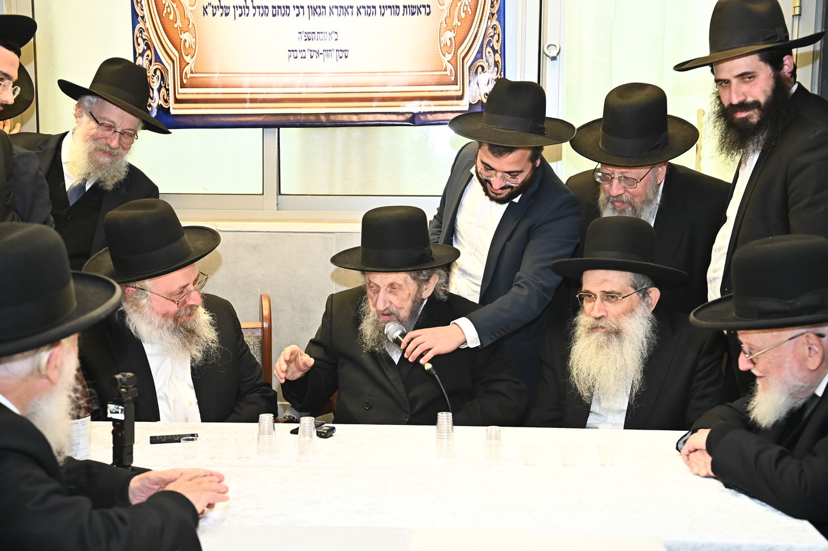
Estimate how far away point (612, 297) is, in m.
2.958
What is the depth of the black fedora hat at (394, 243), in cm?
300.0
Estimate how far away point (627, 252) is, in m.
2.870
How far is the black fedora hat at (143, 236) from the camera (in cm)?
302.0
